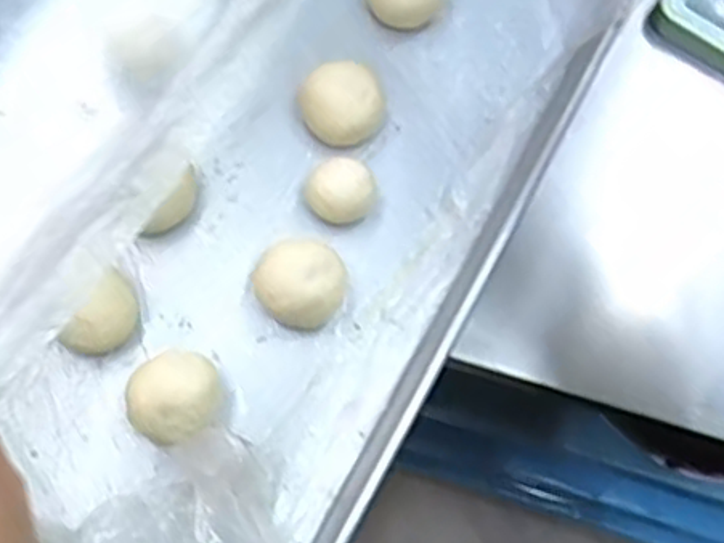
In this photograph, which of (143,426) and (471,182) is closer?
(143,426)

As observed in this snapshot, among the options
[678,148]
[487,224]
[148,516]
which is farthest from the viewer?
[678,148]

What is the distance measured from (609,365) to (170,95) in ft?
1.136

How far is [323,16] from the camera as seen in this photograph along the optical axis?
659mm

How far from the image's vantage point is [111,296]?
21.91 inches

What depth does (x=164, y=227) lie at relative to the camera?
60.1cm

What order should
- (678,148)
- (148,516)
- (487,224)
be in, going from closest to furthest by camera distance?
(148,516) → (487,224) → (678,148)

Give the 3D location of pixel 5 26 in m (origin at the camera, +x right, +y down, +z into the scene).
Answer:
(-0.189, -0.130, 0.466)

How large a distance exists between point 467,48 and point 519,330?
215 mm

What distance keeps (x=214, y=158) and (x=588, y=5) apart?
28.6 cm

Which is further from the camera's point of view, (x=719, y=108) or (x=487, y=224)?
(x=719, y=108)

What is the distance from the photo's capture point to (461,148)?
0.632 metres

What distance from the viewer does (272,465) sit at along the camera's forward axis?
558 mm

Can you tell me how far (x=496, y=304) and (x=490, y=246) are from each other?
0.149ft

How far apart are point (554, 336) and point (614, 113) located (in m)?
0.179

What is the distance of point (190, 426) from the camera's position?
53.7cm

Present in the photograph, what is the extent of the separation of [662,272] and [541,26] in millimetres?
197

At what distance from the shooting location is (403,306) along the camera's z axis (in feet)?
1.943

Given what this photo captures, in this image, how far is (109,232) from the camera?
39.5 centimetres

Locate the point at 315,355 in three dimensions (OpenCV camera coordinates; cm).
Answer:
(-3.1, 5.4, 58.1)

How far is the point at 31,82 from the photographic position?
1.520 feet

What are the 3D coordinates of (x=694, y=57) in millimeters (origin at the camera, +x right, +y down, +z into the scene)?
(238, -154, 663)

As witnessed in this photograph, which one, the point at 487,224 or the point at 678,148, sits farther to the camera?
the point at 678,148
